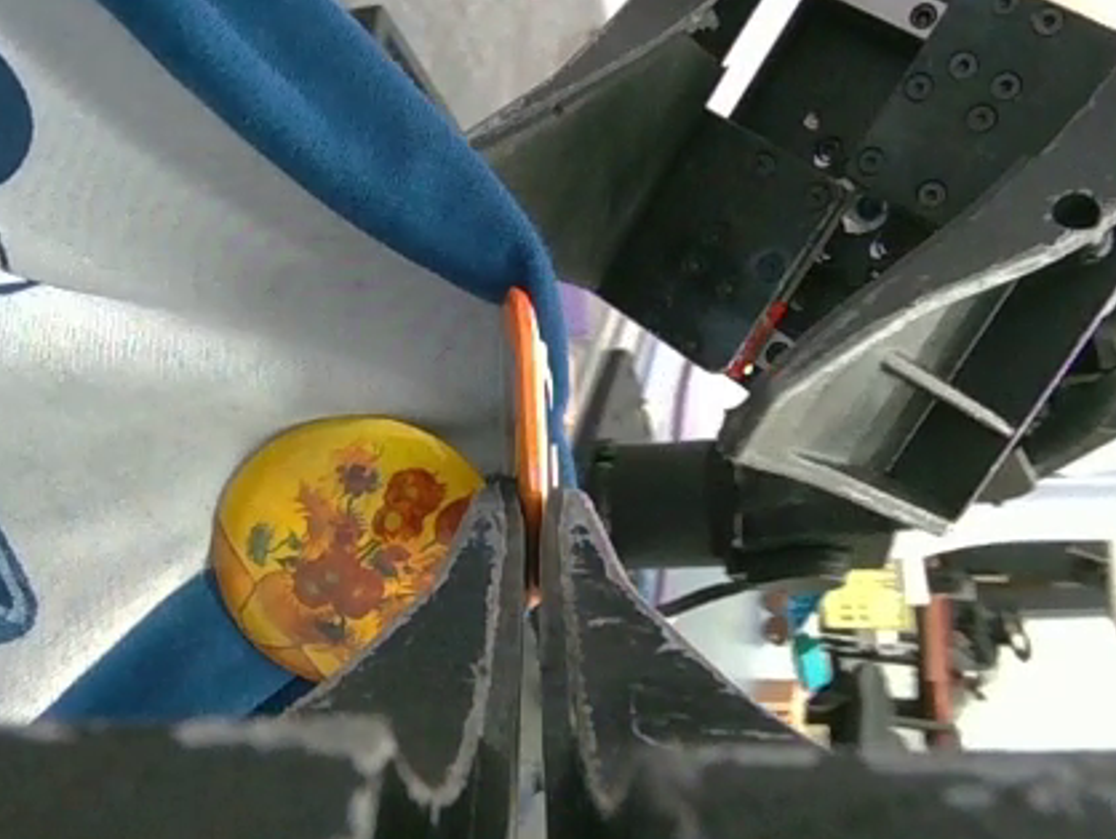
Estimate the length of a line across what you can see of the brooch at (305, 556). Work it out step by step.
True span ~ 4.1 cm
Endpoints: (235, 627), (428, 434)
Apparent span = sqrt((428 - 235)**2 + (627 - 434)**2) = 273 px
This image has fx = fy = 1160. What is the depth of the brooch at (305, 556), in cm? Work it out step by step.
Depth = focal length * true span / apparent span = 1160 * 4.1 / 273 = 17.4 cm
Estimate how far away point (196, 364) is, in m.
0.191
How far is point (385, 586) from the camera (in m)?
0.169
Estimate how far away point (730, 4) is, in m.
0.247
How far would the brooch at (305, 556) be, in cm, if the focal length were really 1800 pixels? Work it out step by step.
Depth = focal length * true span / apparent span = 1800 * 4.1 / 273 = 27.0 cm
